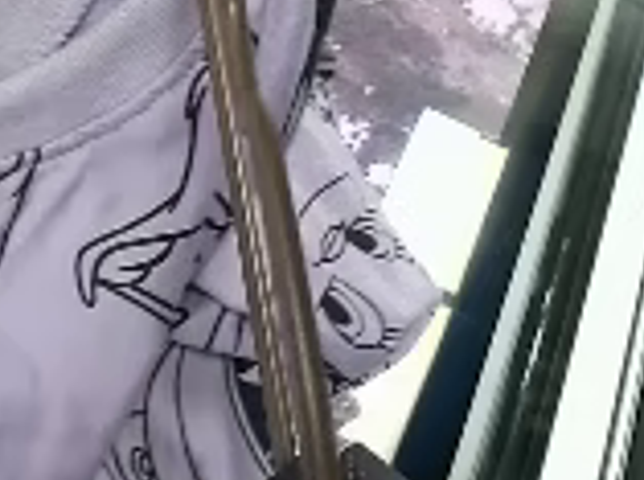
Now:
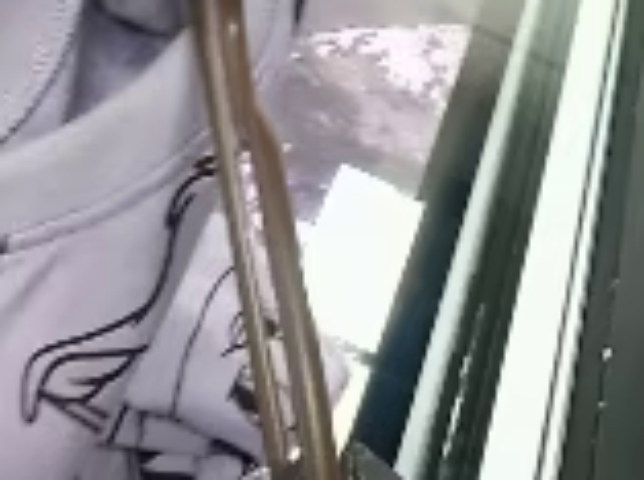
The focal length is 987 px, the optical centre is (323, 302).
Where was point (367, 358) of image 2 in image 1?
[447, 298]
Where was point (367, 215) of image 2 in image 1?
[450, 156]
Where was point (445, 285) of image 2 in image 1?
[527, 227]
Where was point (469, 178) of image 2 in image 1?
[555, 121]
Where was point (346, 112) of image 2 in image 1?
[429, 55]
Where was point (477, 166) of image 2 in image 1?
[564, 109]
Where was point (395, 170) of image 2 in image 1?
[478, 113]
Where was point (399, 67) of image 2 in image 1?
[483, 10]
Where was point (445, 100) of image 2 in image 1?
[530, 43]
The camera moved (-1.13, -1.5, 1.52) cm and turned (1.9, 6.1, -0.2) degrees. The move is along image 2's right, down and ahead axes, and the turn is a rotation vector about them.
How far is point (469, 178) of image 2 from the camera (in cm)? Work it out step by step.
In image 1: (555, 121)
Lens distortion: small
Corrected for the turn = (555, 121) rotated by (-1.9, -6.1, 0.2) degrees = (446, 158)
Disparity in x = 446 - 469 = -23 px
Pixels from centre = 446 - 323 = 123 px
Depth = (focal length * move right - pixels from centre * move ahead) / disparity = (987 * (-1.13) - 123 * 1.52) / (-23) = (-1115.31 - 186.96) / (-23) = -1302.27 / (-23) = 56.6 cm
